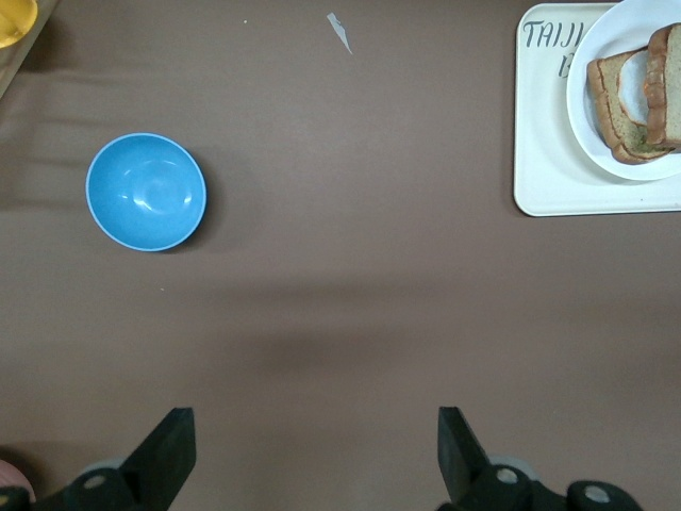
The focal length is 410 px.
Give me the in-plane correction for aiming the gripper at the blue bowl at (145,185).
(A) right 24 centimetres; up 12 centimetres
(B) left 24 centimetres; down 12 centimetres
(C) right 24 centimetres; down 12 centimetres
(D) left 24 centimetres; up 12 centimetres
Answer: D
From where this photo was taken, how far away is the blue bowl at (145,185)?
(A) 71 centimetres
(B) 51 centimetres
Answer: B
